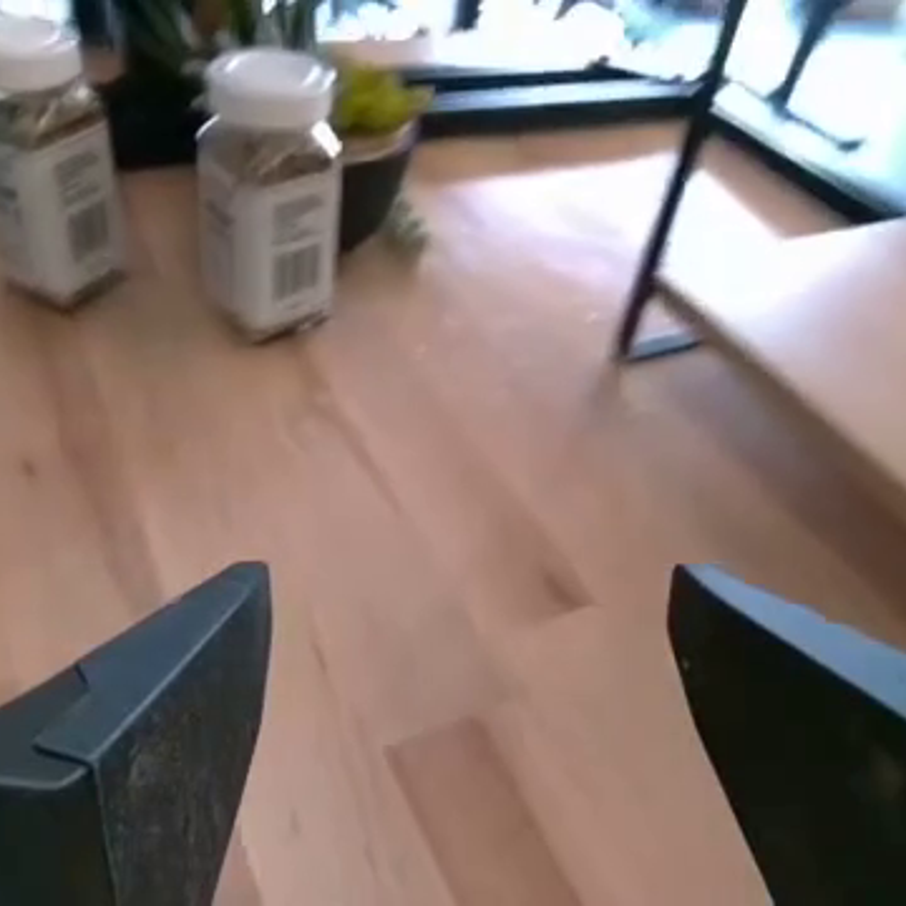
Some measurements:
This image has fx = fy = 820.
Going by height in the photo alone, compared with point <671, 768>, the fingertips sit higher.
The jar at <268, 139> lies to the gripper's left.
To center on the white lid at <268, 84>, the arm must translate left.
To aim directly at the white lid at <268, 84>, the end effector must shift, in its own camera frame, up.
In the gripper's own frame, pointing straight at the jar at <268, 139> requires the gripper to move up.
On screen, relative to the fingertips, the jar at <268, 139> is higher.
